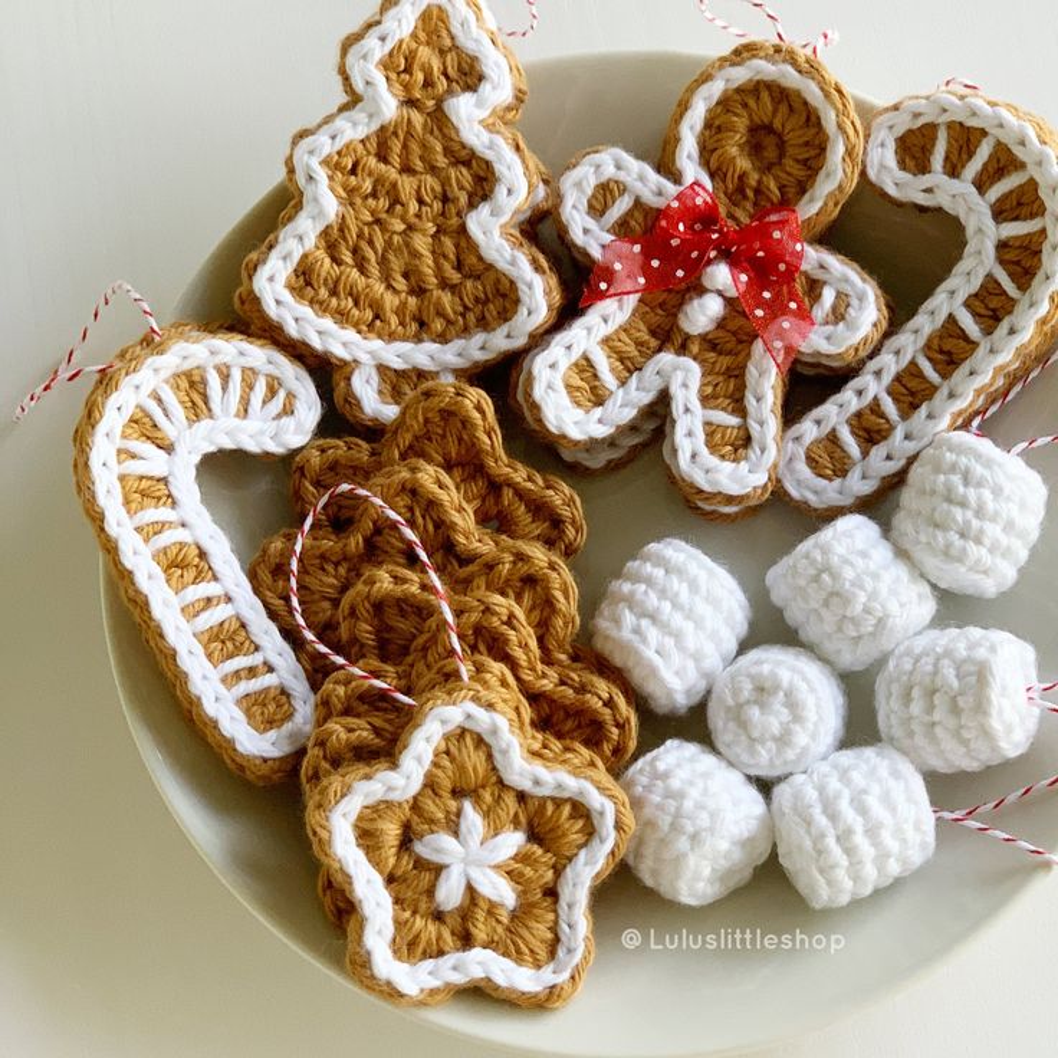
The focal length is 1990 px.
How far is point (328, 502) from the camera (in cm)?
42.5
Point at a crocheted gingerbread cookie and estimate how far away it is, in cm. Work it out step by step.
Position in the image: (710, 279)
Edge pixels: (611, 465), (801, 51)
Apparent size = √((801 - 611)² + (465 - 51)²) = 456 px
Real size ≈ 9.7 cm
Depth = focal length · real size / apparent size = 1990 · 9.7 / 456 = 42.3 cm
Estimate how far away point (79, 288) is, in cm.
47.7
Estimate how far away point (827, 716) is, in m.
0.41
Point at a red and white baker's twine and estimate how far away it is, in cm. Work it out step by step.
Position in the image: (423, 561)
Edge pixels: (322, 495), (414, 705)
Apparent size = √((414 - 322)² + (705 - 495)²) = 229 px
Real size ≈ 4.7 cm
Depth = focal length · real size / apparent size = 1990 · 4.7 / 229 = 40.8 cm
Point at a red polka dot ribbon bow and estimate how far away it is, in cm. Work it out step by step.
Position in the image: (707, 246)
Edge pixels: (613, 240), (797, 286)
Apparent size = √((797 - 613)² + (286 - 240)²) = 190 px
Real size ≈ 4.0 cm
Depth = focal length · real size / apparent size = 1990 · 4.0 / 190 = 41.9 cm
